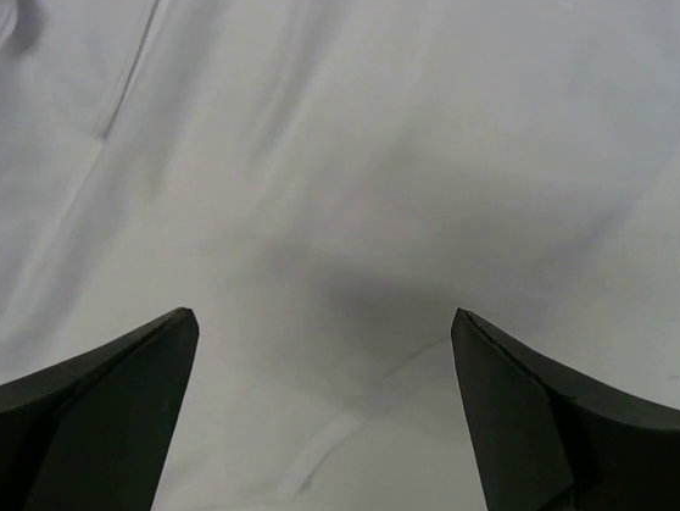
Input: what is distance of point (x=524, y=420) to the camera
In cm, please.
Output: 9 cm
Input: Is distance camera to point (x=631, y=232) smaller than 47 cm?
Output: yes
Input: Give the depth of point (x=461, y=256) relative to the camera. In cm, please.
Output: 25 cm
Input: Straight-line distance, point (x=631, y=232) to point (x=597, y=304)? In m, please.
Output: 0.04 m
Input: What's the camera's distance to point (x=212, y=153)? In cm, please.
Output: 26 cm
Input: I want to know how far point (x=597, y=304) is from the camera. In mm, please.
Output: 236 mm
